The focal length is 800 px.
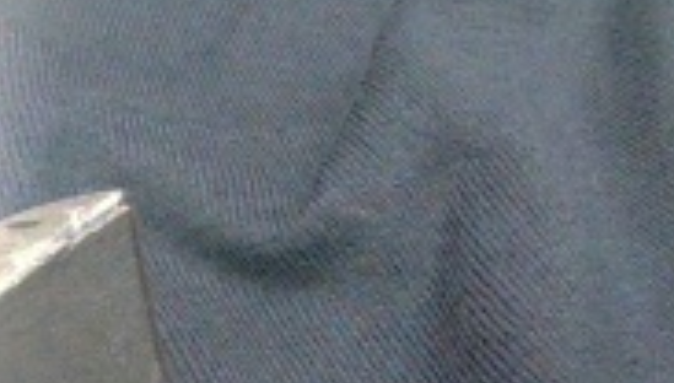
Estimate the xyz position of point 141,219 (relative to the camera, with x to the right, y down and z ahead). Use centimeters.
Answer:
(-3.5, 0.6, 16.0)

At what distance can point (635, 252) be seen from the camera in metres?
0.148

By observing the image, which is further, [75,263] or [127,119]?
[127,119]

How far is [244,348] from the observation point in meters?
0.142

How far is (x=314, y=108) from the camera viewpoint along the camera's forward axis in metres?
0.185

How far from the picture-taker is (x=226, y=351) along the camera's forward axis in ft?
0.463

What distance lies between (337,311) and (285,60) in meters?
0.075

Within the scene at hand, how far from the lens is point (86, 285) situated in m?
0.079

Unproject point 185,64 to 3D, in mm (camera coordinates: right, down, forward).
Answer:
(-33, -28, 197)

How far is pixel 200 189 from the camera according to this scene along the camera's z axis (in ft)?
0.544

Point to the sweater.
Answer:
[561,197]

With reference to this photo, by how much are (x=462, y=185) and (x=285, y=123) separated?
0.151 ft

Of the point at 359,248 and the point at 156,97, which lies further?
the point at 156,97

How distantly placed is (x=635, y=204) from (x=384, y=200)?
0.051 meters

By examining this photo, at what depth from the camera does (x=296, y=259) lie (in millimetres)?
152

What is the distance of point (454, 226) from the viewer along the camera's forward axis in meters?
0.149

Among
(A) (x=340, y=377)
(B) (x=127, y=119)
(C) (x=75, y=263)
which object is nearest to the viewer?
(C) (x=75, y=263)

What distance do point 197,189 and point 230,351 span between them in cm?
3.8
